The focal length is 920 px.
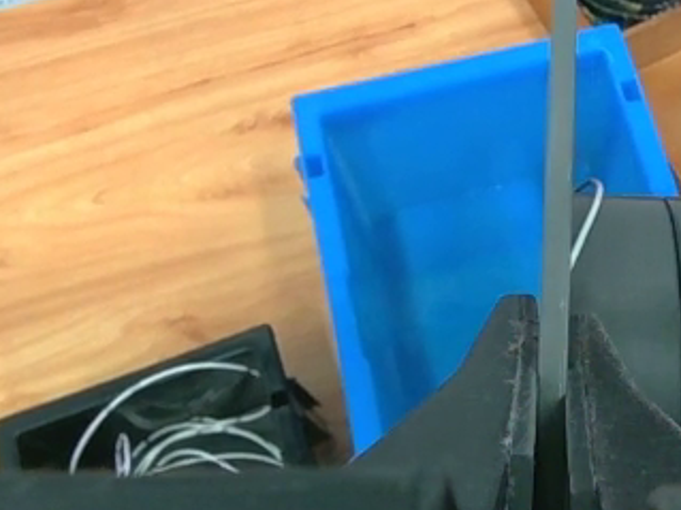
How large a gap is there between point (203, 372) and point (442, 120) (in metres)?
0.154

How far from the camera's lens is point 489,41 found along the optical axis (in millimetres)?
544

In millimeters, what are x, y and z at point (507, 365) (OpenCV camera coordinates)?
(21, 14, 114)

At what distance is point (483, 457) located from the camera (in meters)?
0.086

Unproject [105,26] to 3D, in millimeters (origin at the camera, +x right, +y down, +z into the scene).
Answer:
(-137, -139, 597)

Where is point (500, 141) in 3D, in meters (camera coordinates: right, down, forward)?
(0.081, -0.057, 0.461)

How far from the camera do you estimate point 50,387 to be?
0.514 metres

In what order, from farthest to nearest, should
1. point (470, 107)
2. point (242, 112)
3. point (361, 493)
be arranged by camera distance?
1. point (242, 112)
2. point (470, 107)
3. point (361, 493)

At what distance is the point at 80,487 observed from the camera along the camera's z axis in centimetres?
3.8

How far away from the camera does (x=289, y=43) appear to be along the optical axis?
0.569 meters

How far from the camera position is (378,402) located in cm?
36.4

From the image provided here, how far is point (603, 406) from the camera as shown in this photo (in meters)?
0.098

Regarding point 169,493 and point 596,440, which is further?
point 596,440

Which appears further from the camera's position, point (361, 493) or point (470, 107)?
point (470, 107)

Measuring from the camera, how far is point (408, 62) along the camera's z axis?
54.8 cm

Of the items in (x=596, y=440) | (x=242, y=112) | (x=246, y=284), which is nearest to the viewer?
(x=596, y=440)

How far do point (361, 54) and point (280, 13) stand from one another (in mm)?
60

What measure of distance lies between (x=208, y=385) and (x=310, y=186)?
10.3 centimetres

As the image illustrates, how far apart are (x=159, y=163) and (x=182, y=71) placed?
0.061m

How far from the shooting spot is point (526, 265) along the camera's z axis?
484mm

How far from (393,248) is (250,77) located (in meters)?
0.143

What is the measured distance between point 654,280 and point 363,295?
0.252m

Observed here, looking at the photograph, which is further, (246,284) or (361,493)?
(246,284)
